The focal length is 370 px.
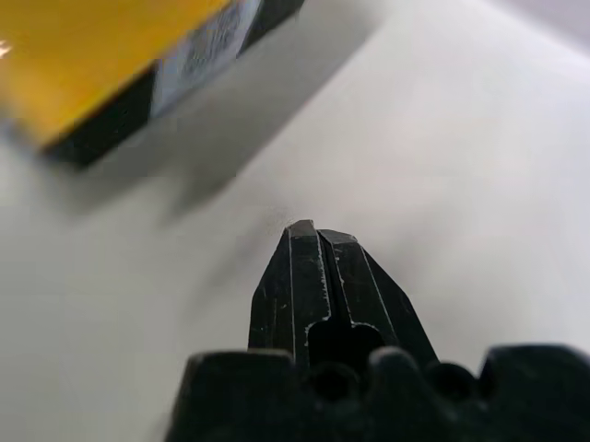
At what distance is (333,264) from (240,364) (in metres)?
0.029

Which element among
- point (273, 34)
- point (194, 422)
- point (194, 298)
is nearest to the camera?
point (194, 422)

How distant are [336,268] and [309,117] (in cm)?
9.8

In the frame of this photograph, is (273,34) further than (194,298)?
Yes

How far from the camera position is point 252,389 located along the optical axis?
0.054 meters

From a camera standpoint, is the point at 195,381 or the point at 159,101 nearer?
the point at 195,381

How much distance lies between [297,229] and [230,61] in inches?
3.91

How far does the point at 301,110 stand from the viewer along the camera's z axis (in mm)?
156

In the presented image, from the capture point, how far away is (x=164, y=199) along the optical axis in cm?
12.9

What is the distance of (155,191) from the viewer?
0.424ft

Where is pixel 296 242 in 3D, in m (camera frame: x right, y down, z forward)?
(0.001, 0.005, 0.081)

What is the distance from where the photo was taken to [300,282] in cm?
7.1

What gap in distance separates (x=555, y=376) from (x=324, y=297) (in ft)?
0.122

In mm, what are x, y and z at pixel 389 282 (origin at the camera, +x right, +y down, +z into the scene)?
(20, 12, 73)

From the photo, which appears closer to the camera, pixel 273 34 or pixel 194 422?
pixel 194 422

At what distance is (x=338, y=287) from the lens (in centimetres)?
7.1

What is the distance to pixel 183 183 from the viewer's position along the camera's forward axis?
0.133m

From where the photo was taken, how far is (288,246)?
0.080 m

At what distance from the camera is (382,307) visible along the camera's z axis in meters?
0.068

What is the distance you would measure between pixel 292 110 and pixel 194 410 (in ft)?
0.423

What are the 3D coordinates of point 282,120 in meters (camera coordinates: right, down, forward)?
(-0.003, -0.042, 0.152)

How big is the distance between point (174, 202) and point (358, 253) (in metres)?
0.077

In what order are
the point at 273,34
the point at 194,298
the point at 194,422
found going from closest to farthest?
1. the point at 194,422
2. the point at 194,298
3. the point at 273,34
